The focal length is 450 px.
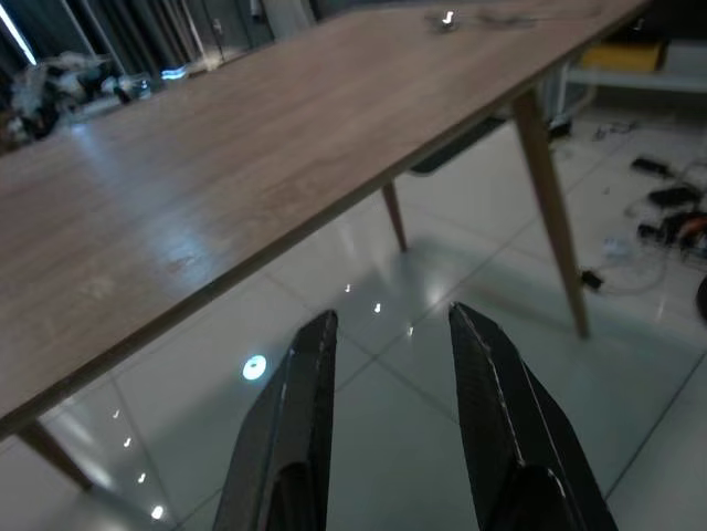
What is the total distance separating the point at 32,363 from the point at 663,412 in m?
0.948

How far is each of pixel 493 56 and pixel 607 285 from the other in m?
0.783

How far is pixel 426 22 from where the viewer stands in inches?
27.80

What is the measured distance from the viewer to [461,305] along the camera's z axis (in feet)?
0.406

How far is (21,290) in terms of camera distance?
1.079ft

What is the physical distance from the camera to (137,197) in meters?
0.418

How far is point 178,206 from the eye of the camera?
0.382 m

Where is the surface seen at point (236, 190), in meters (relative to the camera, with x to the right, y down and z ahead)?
(-0.104, -0.062, 0.380)

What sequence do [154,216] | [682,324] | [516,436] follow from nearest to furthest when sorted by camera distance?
[516,436] < [154,216] < [682,324]

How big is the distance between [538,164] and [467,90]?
324mm

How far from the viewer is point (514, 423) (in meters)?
0.071

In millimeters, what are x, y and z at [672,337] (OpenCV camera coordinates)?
(641, 150, 922)

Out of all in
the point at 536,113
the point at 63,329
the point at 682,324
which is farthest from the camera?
the point at 682,324

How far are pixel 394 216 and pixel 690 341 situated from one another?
2.368 ft

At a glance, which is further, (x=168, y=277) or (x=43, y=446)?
(x=43, y=446)

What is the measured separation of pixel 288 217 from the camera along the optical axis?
0.324 m

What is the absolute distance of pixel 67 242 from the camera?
14.86 inches

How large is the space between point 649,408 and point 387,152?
76.7 centimetres

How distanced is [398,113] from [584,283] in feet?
2.834

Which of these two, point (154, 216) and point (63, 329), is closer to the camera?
point (63, 329)

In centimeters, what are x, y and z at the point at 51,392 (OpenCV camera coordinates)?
(-16.8, 6.9, 24.3)

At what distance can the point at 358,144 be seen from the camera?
40.1 centimetres

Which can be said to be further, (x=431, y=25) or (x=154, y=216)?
(x=431, y=25)
